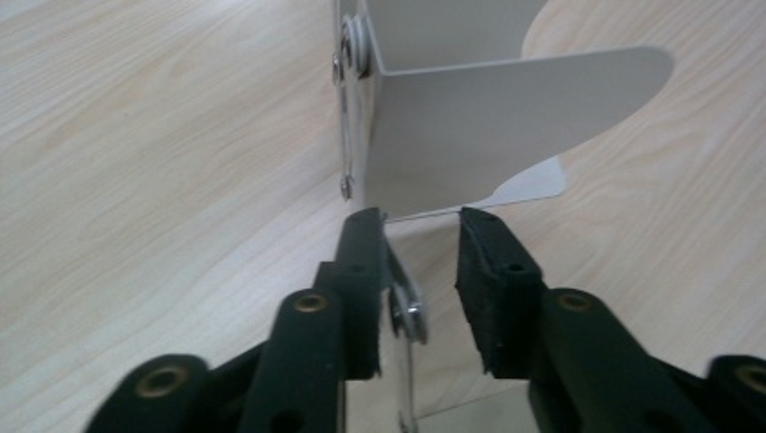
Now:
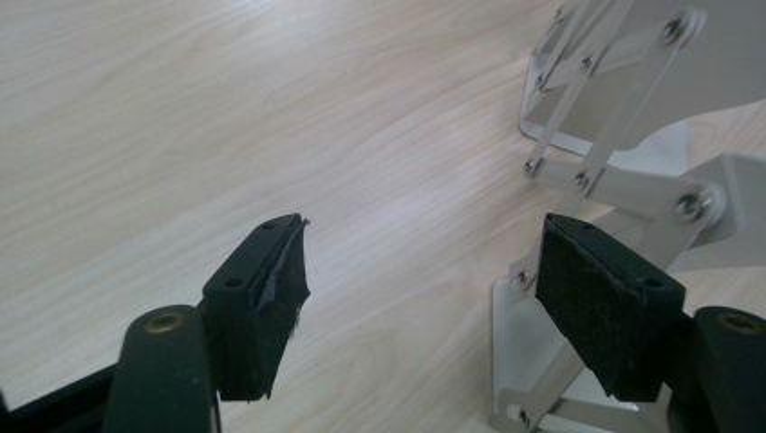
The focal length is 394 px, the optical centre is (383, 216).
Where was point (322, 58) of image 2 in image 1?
[154, 165]
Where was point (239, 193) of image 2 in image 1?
[46, 368]
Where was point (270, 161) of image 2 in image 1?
[86, 318]
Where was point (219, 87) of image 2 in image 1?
[22, 225]
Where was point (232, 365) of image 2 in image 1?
on the gripper
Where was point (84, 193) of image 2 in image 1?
out of view
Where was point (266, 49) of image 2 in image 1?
[83, 163]
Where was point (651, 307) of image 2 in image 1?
on the gripper
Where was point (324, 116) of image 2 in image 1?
[155, 246]
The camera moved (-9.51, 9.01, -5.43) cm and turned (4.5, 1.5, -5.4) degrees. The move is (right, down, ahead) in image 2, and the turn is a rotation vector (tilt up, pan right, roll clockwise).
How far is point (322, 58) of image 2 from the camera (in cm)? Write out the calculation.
In image 1: (154, 165)
Lens distortion: small
Corrected for the turn = (154, 165) rotated by (-4.5, -1.5, 5.4) degrees = (147, 174)
Shift in x = 147 − 322 = -175 px
Pixels from centre = 147 − 383 = -236 px
Depth = (focal length × move right − pixels from centre × move ahead) / shift = (394 × (-9.51) − (-236) × (-5.43)) / (-175) = (-3746.94 − 1281.48) / (-175) = -5028.42 / (-175) = 28.7 cm
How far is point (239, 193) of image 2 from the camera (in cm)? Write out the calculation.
In image 1: (46, 368)
Lens distortion: small
Corrected for the turn = (46, 368) rotated by (-4.5, -1.5, 5.4) degrees = (1, 374)
Shift in x = 1 − 239 = -238 px
Pixels from centre = 1 − 383 = -382 px
Depth = (focal length × move right − pixels from centre × move ahead) / shift = (394 × (-9.51) − (-382) × (-5.43)) / (-238) = (-3746.94 − 2074.26) / (-238) = -5821.2 / (-238) = 24.5 cm
